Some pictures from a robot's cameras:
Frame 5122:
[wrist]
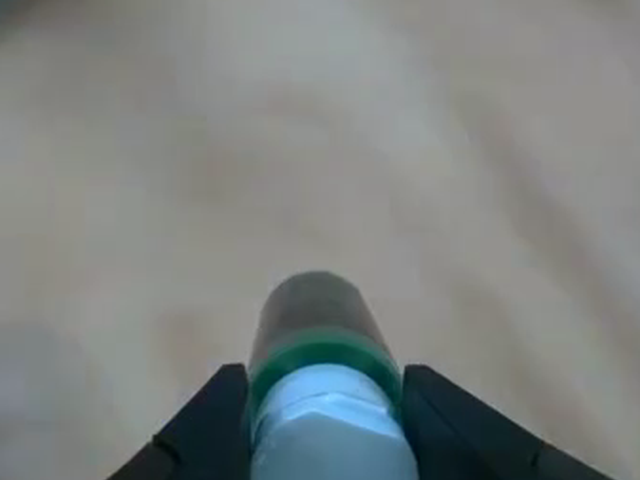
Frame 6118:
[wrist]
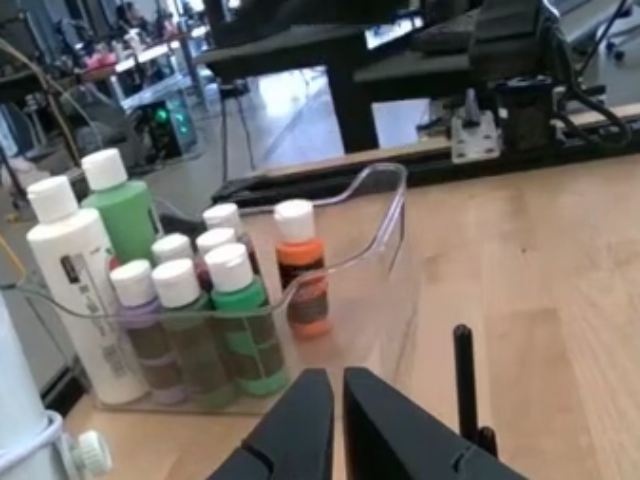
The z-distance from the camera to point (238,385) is 39 cm.
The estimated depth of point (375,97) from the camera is 114 cm.
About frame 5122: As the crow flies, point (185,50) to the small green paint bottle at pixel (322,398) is 36 cm.
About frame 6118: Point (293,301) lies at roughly 34 cm from the camera.
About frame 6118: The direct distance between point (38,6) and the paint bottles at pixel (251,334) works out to 472 cm.
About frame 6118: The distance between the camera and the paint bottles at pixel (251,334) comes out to 36 cm.
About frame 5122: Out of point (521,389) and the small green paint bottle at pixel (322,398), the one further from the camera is point (521,389).
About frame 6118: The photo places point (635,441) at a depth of 31 cm.
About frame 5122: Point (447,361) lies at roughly 33 cm from the camera.
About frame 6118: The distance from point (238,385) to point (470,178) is 41 cm.
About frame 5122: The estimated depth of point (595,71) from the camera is 33 cm.
